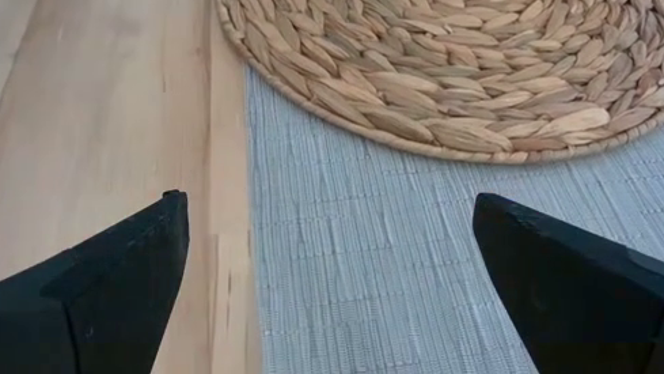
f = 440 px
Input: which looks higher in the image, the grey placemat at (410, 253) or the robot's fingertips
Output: the robot's fingertips
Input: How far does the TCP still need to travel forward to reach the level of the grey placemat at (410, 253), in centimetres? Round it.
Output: 10 centimetres
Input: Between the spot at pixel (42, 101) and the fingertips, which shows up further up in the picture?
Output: the spot at pixel (42, 101)
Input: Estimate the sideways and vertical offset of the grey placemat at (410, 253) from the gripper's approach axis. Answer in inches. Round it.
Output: right: 2 inches, down: 3 inches
